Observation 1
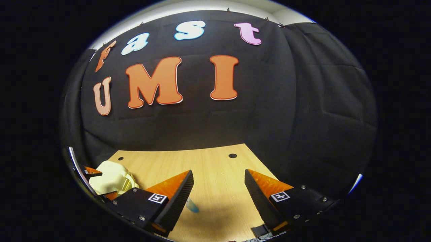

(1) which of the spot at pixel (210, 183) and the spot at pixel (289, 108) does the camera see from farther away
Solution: I think the spot at pixel (289, 108).
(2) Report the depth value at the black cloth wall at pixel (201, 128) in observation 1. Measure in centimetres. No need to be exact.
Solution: That's 65 centimeters.
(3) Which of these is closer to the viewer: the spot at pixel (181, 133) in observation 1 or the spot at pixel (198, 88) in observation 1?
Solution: That's the spot at pixel (198, 88) in observation 1.
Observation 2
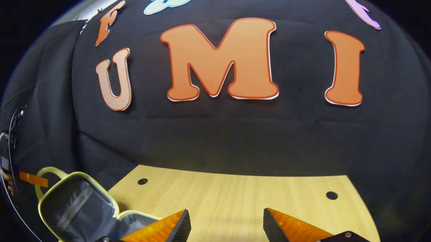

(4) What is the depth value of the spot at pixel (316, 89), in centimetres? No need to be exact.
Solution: Depth: 39 centimeters.
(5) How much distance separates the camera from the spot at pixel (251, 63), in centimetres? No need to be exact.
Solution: Roughly 41 centimeters from the viewpoint.
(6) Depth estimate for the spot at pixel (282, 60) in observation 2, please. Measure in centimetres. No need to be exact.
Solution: It's about 38 centimeters away.
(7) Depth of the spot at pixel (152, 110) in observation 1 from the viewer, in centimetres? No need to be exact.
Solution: Around 54 centimeters.
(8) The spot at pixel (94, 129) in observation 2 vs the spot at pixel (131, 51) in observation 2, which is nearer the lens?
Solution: The spot at pixel (131, 51) in observation 2, it seems.
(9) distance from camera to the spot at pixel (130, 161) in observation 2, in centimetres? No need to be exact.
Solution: That's 74 centimeters.
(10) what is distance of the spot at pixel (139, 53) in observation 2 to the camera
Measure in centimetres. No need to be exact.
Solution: About 48 centimeters from the camera.
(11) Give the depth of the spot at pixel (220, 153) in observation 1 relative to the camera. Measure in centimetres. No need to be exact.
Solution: 67 centimeters.
